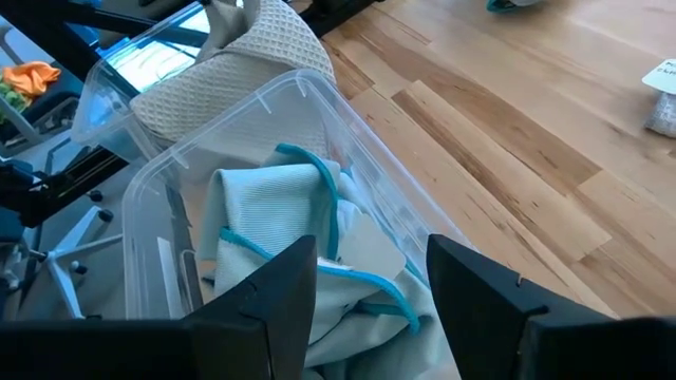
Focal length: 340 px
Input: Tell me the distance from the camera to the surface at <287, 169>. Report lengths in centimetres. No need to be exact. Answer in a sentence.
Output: From the lens, the surface at <287, 169> is about 22 cm away.
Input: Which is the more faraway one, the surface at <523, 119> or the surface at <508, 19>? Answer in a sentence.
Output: Measured from the camera, the farther of the surface at <523, 119> and the surface at <508, 19> is the surface at <508, 19>.
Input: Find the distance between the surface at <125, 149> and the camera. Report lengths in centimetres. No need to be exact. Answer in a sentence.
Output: Looking through the camera, the surface at <125, 149> is about 40 cm away.
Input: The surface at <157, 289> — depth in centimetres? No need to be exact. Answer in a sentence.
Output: The photo places the surface at <157, 289> at a depth of 23 cm.
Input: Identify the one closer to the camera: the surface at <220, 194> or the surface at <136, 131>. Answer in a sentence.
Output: From the camera's viewpoint, the closer of the surface at <220, 194> and the surface at <136, 131> is the surface at <220, 194>.
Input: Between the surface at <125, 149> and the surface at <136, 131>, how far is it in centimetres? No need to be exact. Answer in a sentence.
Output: The segment joining the surface at <136, 131> and the surface at <125, 149> has a length of 4 cm.
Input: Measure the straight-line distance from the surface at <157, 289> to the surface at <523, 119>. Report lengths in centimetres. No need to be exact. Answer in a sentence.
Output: A string stretched from the surface at <157, 289> to the surface at <523, 119> would measure 37 cm.
